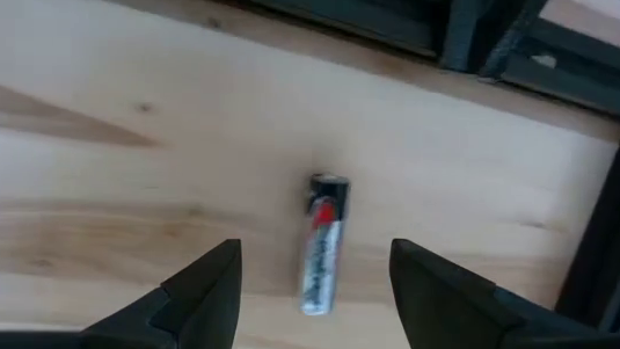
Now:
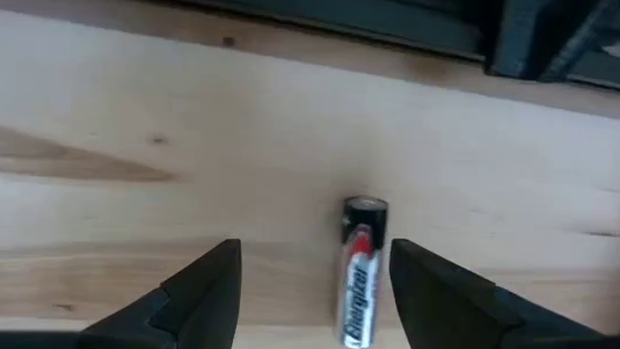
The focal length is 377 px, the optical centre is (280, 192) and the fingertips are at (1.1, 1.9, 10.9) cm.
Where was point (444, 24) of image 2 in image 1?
[403, 22]
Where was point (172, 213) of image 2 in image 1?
[150, 178]
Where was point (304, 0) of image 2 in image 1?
out of view
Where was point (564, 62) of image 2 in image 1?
[498, 57]
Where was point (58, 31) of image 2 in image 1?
[61, 0]
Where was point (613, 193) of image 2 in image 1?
[543, 189]
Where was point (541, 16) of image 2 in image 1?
[480, 21]
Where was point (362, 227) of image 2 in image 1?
[326, 199]
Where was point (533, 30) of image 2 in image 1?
[474, 32]
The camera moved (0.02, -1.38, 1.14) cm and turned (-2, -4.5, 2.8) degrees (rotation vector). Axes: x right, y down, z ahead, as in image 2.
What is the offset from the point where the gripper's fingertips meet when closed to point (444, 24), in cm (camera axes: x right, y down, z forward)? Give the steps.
Match in image 1: (403, 22)
Lens distortion: small
Corrected for the turn = (403, 22) rotated by (2, 4.5, -2.8) degrees = (430, -6)
Disparity in y = -6 - 24 = -30 px
Pixels from centre = -6 - 192 = -198 px
Depth = (focal length * move down - pixels from centre * move ahead) / disparity = (377 * (-1.38) - (-198) * 1.14) / (-30) = (-520.26 - (-225.72)) / (-30) = -294.54 / (-30) = 9.8 cm
Right of the camera = (x - centre x) * depth / focal length = (444 - 280) * 9.8 / 377 = 4.3 cm
Down from the camera = (y - centre y) * depth / focal length = (24 - 192) * 9.8 / 377 = -4.4 cm
Offset = (right, down, depth) - fingertips = (4.3, -4.4, 9.8) - (1.1, 1.9, 10.9) = (3.2, -6.3, -1.1) cm
If I closed now, would that point be between the fingertips? no
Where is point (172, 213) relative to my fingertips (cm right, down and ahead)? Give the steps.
Match in image 1: (150, 178)
Lens distortion: small
Corrected for the turn = (150, 178) rotated by (2, 4.5, -2.8) degrees = (181, 171)
Disparity in y = 171 - 213 = -42 px
Pixels from centre = 171 - 192 = -21 px
Depth = (focal length * move down - pixels from centre * move ahead) / disparity = (377 * (-1.38) - (-21) * 1.14) / (-42) = (-520.26 - (-23.94)) / (-42) = -496.32 / (-42) = 11.8 cm
Right of the camera = (x - centre x) * depth / focal length = (172 - 280) * 11.8 / 377 = -3.4 cm
Down from the camera = (y - centre y) * depth / focal length = (213 - 192) * 11.8 / 377 = 0.7 cm
Offset = (right, down, depth) - fingertips = (-3.4, 0.7, 11.8) - (1.1, 1.9, 10.9) = (-4.5, -1.2, 0.9) cm
If I closed now, would that point be between the fingertips? maybe
